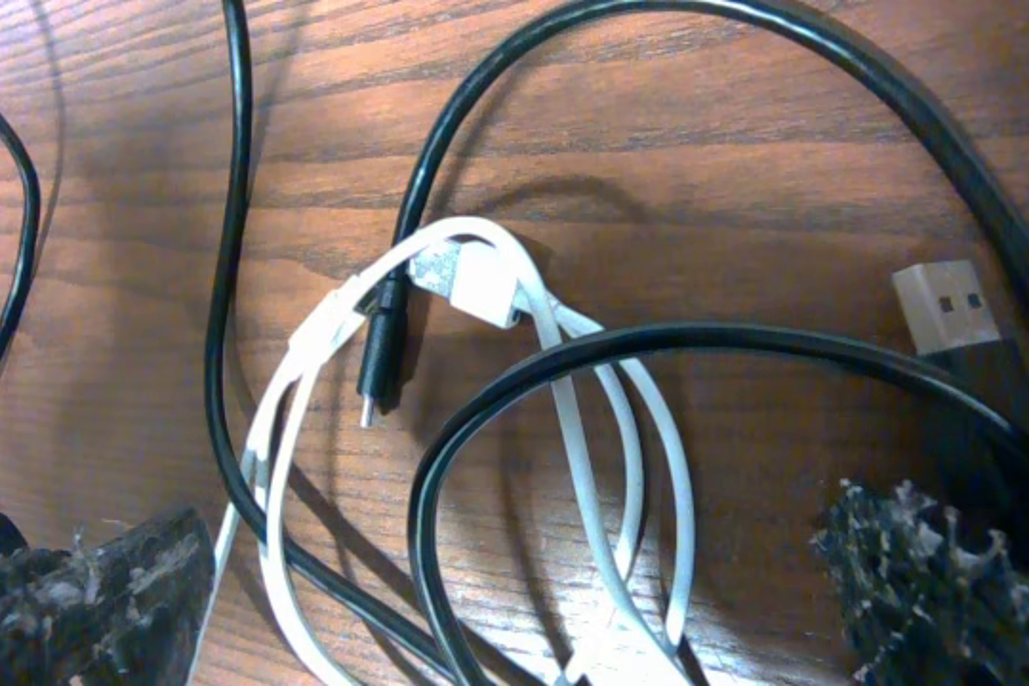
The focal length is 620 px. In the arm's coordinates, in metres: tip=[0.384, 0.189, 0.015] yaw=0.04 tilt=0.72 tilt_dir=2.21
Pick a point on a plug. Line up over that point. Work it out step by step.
Plug: pixel (948, 303)
Going straight down, the gripper lands at: (562, 542)
Error right in the picture ≈ 0.064 m
Error up in the picture ≈ 0.040 m
Picture right, in the arm's axes = (cos(yaw), sin(yaw)) = (cos(0.04), sin(0.04)) = (0.999, 0.040)
Picture up, in the arm's axes = (-sin(yaw), cos(yaw)) = (-0.040, 0.999)
Move = error right * picture right + error up * picture up = 0.064 * (0.999, 0.040) + 0.040 * (-0.040, 0.999) = (0.062, 0.043) m
Goal = tip + move = (0.384, 0.189) + (0.062, 0.043) = (0.446, 0.232) m
Distance to move = sqrt(0.062^2 + 0.043^2) = 0.075 m
Already lined up (within 0.02 m)? 0.075 >= 0.02, so no
